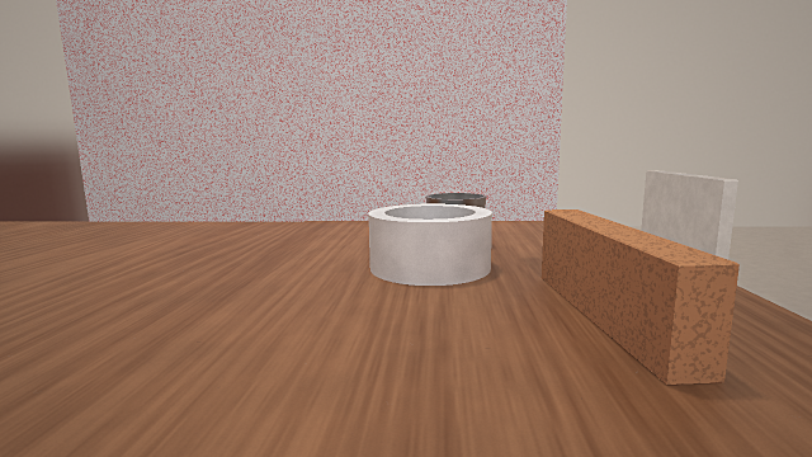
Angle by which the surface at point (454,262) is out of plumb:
0 degrees
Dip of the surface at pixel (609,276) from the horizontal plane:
90 degrees
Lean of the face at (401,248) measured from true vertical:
0 degrees
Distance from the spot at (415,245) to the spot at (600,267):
13 cm
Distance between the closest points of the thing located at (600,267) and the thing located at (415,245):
4 cm
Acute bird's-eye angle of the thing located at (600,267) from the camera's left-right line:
88 degrees
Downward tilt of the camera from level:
11 degrees
